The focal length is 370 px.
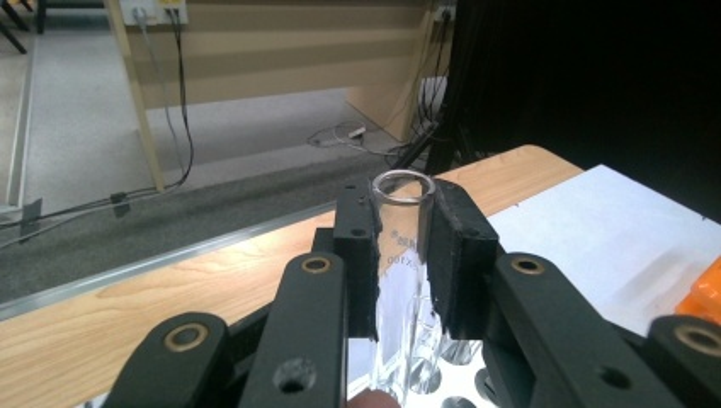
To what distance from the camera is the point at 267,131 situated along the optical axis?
1896mm

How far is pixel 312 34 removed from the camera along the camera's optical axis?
4.549 ft

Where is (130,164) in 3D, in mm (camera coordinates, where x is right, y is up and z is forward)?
(-973, 169, 1553)

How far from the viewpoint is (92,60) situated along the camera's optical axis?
246.2 cm

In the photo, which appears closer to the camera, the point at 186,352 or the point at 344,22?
the point at 186,352

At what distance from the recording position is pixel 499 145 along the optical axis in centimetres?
140.5

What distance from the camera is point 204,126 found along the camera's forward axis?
188.4 centimetres

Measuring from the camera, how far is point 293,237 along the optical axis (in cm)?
35.9

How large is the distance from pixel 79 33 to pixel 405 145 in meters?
2.839

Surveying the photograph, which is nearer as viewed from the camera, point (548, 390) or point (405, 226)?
point (548, 390)

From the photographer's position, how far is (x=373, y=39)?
1536mm

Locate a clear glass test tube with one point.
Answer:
(400, 192)

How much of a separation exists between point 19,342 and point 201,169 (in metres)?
1.430

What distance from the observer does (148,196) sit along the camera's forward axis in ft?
4.598

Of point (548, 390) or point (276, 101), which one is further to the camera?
point (276, 101)

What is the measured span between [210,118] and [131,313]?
6.153 feet

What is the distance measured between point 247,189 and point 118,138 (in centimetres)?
74.0

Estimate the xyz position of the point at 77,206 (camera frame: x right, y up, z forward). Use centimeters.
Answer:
(-101.7, -0.9, 131.8)
